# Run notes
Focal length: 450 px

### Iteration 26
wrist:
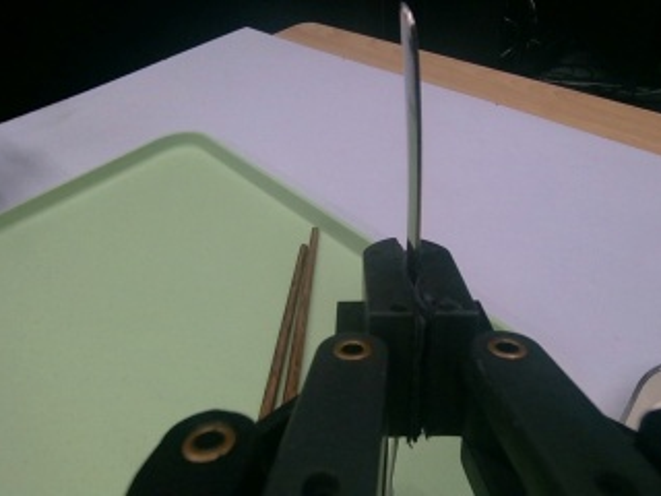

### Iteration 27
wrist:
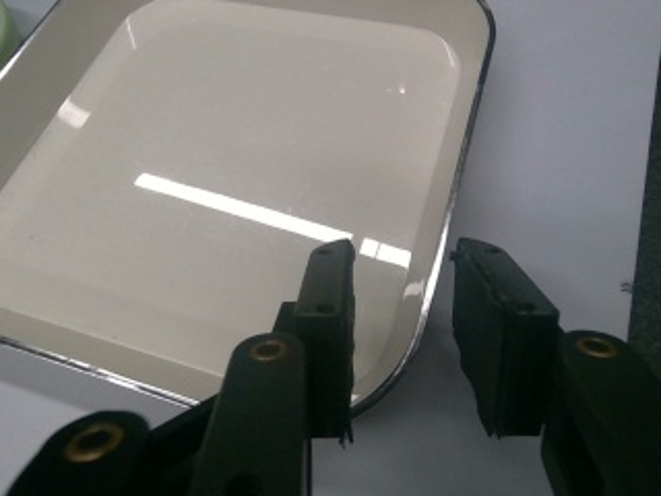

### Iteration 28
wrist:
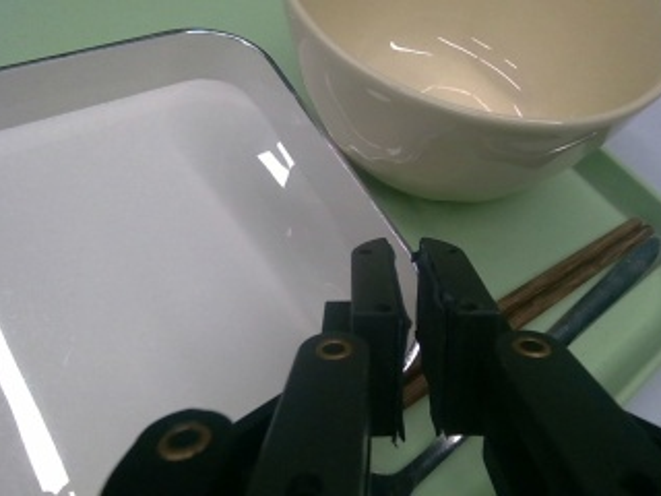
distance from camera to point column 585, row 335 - 14.5 cm
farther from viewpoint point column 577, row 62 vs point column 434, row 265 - point column 577, row 62
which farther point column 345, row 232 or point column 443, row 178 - point column 345, row 232
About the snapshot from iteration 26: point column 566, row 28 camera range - 170.6 cm
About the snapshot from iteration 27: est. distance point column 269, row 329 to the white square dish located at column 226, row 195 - 4.7 cm
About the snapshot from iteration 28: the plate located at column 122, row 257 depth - 14.7 cm
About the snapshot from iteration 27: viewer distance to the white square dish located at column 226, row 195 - 14.6 cm
